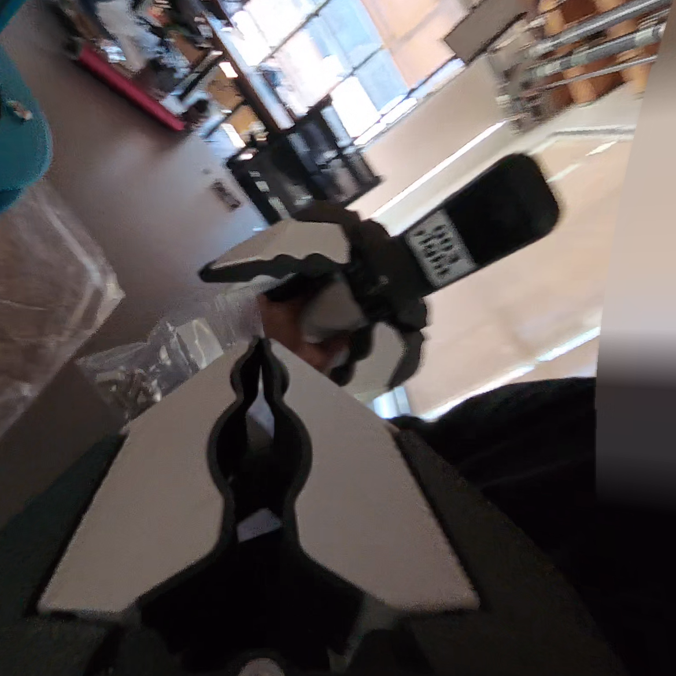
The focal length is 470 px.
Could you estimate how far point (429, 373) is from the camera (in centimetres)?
334.9

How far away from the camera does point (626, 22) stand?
4.16 m

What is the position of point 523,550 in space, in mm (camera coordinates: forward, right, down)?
(74, 28, 34)

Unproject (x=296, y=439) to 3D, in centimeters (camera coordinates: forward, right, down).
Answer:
(9.6, -1.0, 2.3)

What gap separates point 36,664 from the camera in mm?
47

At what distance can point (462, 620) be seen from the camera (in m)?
0.06

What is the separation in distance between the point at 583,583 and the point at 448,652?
23.0cm

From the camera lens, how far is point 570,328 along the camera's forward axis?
2.77 m

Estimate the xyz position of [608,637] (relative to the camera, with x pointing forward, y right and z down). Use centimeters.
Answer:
(22.0, 12.0, 14.0)

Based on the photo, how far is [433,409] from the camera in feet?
9.72

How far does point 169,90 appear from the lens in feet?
1.83

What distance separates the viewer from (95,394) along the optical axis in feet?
0.67

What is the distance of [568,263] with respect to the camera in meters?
3.26
